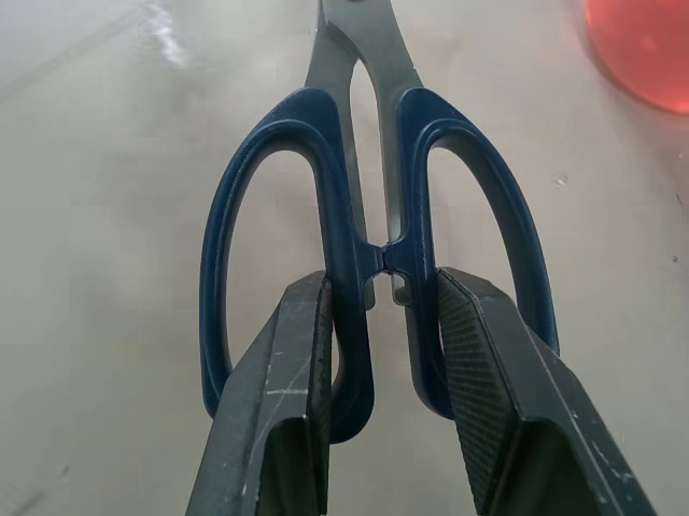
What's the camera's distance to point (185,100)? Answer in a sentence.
Point (185,100) appears at a camera distance of 149 mm.
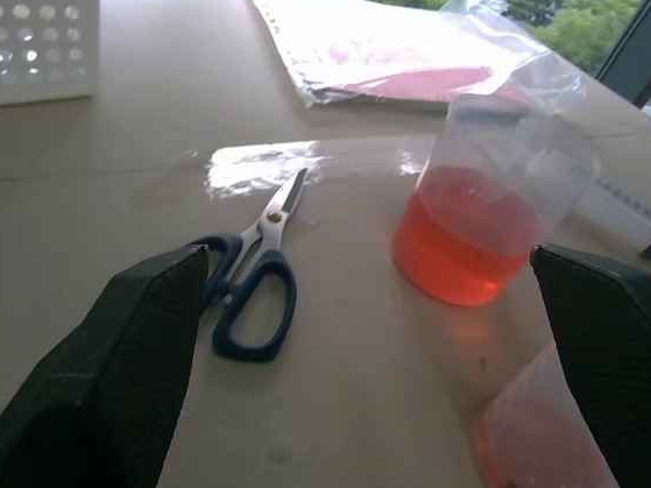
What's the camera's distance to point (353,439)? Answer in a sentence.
Point (353,439) appears at a camera distance of 191 mm.
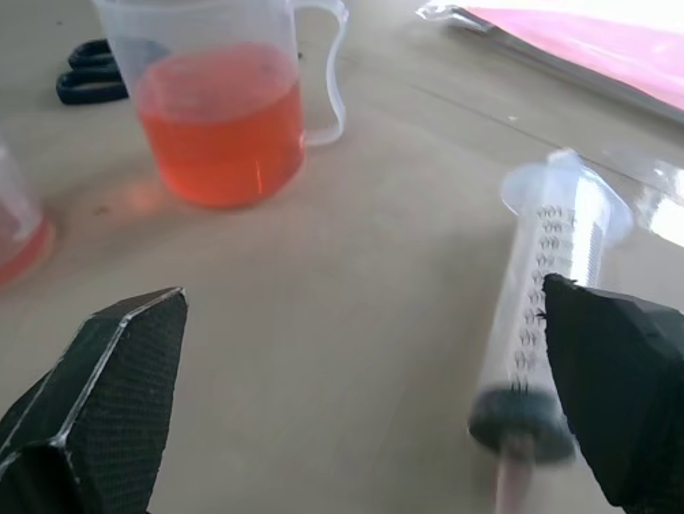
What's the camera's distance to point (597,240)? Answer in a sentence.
Point (597,240) appears at a camera distance of 239 mm.
